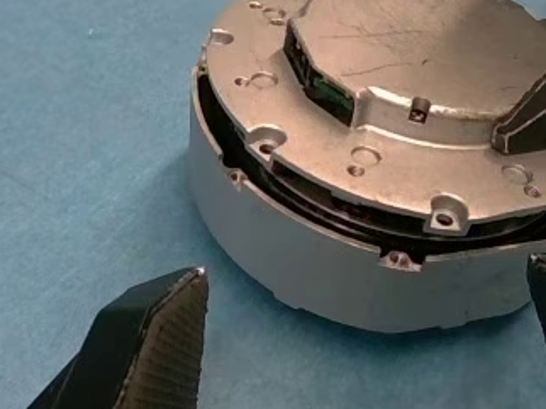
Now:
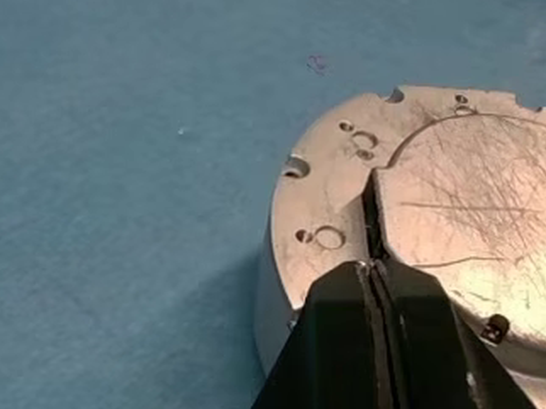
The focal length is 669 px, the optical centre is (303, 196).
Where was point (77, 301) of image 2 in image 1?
[13, 177]
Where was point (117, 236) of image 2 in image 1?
[42, 124]
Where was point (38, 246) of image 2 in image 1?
out of view
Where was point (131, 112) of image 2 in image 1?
[40, 23]
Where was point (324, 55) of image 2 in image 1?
out of view
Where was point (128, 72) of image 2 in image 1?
out of view
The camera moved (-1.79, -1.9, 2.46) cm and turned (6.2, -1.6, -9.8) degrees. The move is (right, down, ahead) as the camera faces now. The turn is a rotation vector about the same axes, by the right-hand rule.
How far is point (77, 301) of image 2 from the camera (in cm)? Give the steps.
In image 1: (13, 177)
Lens distortion: small
Corrected for the turn = (13, 177) rotated by (-6.2, 1.6, 9.8) degrees = (36, 202)
Disparity in y = 202 − 301 = -99 px
Pixels from centre = 202 − 196 = 6 px
Depth = (focal length × move down − pixels from centre × move ahead) / disparity = (669 × (-1.9) − 6 × 2.46) / (-99) = (-1271.1 − 14.76) / (-99) = -1285.86 / (-99) = 13.0 cm
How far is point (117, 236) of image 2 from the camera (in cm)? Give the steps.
In image 1: (42, 124)
Lens distortion: small
Corrected for the turn = (42, 124) rotated by (-6.2, 1.6, 9.8) degrees = (75, 156)
Disparity in y = 156 − 236 = -80 px
Pixels from centre = 156 − 196 = -40 px
Depth = (focal length × move down − pixels from centre × move ahead) / disparity = (669 × (-1.9) − (-40) × 2.46) / (-80) = (-1271.1 − (-98.4)) / (-80) = -1172.7 / (-80) = 14.7 cm
